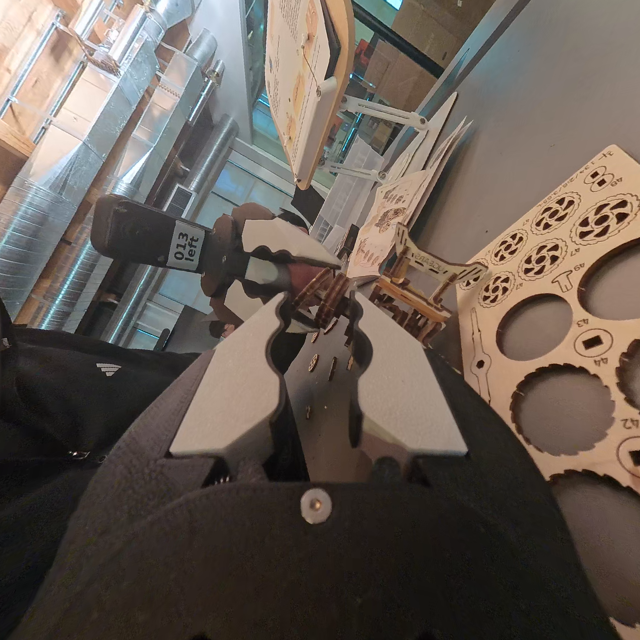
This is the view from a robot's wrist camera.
- Could you estimate how far pixel (156,324) is from the camera?
- 482.2 cm
- In terms of distance to the camera, which is greater: pixel (74,225) or pixel (421,355)?
- pixel (74,225)
- what is distance between pixel (282,85) and pixel (9,195)
- 302.1 cm
- Pixel (249,415) is how far from the camera?
- 7.0 cm
